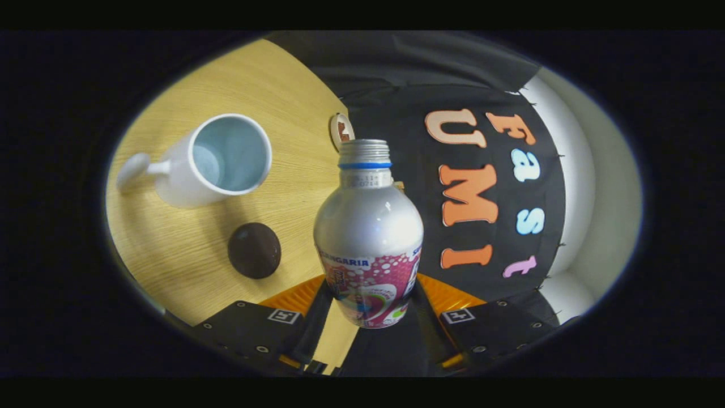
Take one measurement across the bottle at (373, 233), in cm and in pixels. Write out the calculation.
Real size ≈ 5.6 cm
Endpoints: (314, 225), (422, 240)
Apparent size = √((422 - 314)² + (240 - 225)²) = 109 px
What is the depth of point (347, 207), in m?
0.09
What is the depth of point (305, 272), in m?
0.38
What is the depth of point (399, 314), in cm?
12.5
